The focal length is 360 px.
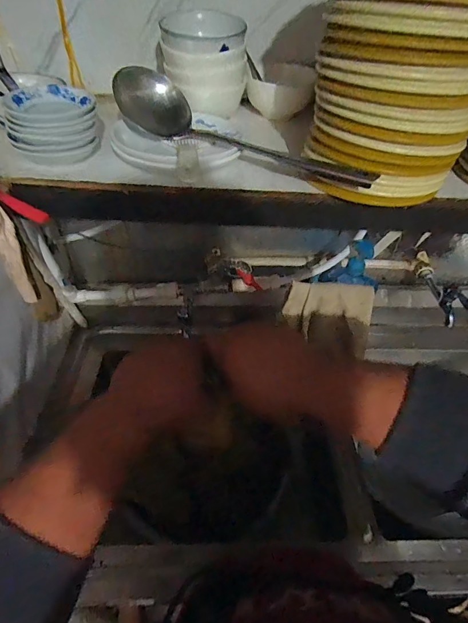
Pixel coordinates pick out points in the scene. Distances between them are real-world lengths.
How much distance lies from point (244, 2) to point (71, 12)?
250mm

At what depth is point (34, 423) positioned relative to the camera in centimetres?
68.0

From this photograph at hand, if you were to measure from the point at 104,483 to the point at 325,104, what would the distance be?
788 mm

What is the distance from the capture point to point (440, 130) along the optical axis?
35.4cm

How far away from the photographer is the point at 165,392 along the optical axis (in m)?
0.920

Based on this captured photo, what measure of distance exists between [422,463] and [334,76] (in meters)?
0.376

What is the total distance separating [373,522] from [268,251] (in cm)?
56.2

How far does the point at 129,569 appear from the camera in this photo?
0.519m

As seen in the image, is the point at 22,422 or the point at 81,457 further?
the point at 81,457

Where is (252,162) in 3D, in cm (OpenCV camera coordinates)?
(2.2, -18.4, 45.1)

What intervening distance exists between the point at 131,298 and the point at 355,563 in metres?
0.637

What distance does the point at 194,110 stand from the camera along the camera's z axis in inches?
19.69

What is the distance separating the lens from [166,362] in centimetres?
94.8

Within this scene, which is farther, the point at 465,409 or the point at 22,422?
the point at 22,422

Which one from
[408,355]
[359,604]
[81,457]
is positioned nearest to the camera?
[359,604]

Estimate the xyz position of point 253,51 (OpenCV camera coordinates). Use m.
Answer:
(0.030, -0.400, 0.558)

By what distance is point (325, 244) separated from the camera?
2.712 feet

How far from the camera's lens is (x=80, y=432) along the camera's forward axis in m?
0.764

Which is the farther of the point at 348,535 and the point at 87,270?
the point at 87,270

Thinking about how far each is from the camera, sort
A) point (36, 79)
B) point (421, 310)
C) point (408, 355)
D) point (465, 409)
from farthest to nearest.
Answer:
point (421, 310)
point (408, 355)
point (36, 79)
point (465, 409)

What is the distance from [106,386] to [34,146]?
572mm

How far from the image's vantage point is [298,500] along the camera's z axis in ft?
2.140

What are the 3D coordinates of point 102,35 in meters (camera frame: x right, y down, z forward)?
(-0.196, -0.410, 0.541)
